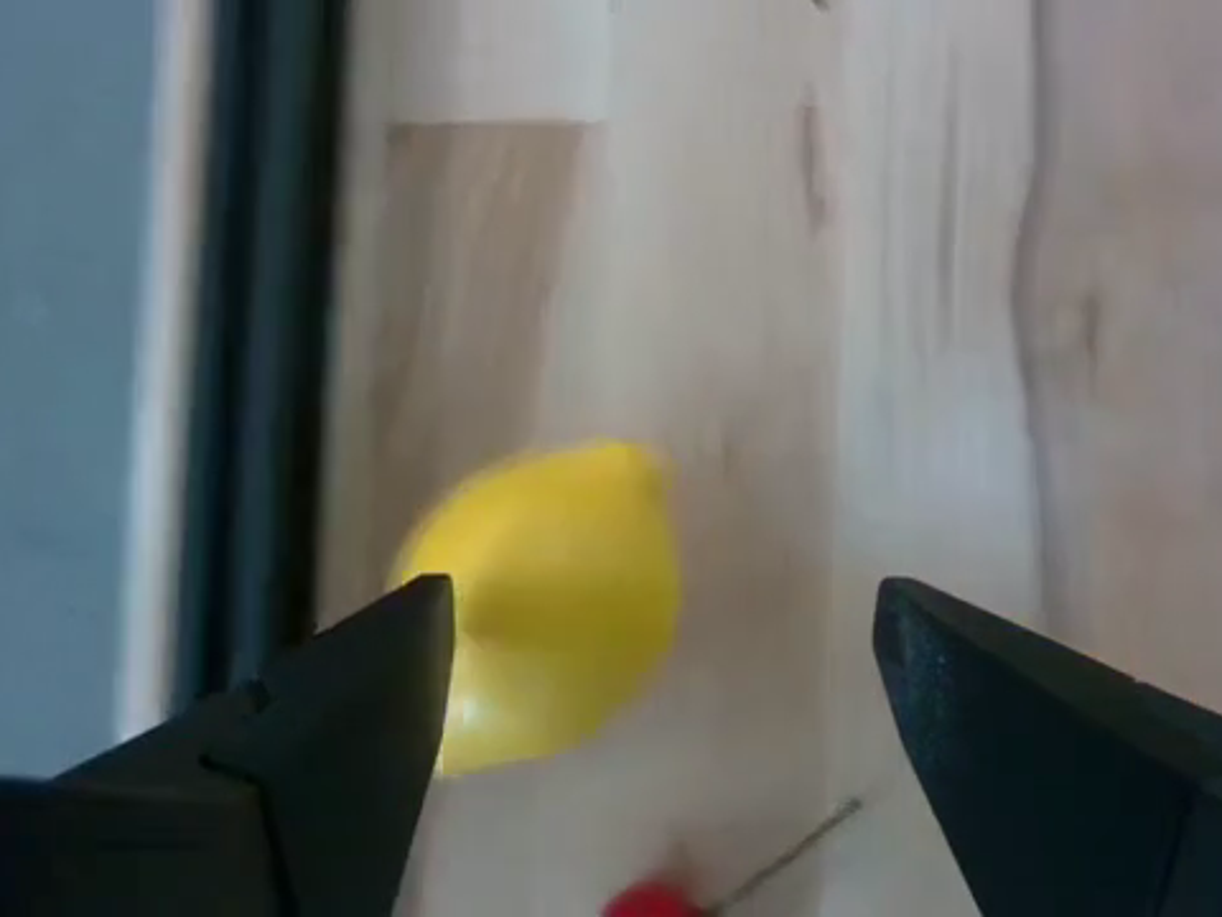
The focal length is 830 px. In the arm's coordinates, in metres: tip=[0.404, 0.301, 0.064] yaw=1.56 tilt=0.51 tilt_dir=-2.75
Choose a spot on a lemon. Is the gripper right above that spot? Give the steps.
Lemon: at (538, 604)
Spot straight below the gripper: (700, 598)
Error right in the image ≈ -0.023 m
Error up in the image ≈ 0.000 m
Image right, in the arm's axes = (cos(yaw), sin(yaw)) = (cos(1.56), sin(1.56)) = (0.011, 1.000)
Image up, in the arm's axes = (-sin(yaw), cos(yaw)) = (-1.000, 0.011)
Move = error right × image right + error up × image up = -0.023 × (0.011, 1.000) + 0.000 × (-1.000, 0.011) = (0.000, -0.023) m
New position = tip + move = (0.404, 0.301) + (0.000, -0.023) = (0.404, 0.278) m
Distance to move = √(0.000² + (-0.023)²) = 0.023 m
Lined up (within 0.02 m)? 0.023 ≥ 0.02, so no
